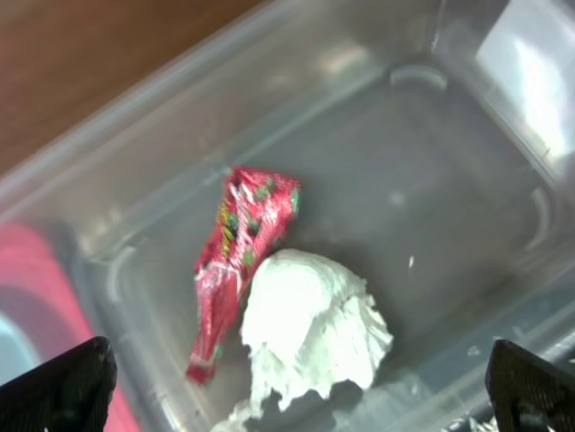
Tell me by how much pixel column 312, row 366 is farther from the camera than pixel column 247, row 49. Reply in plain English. Close to 3.0 cm.
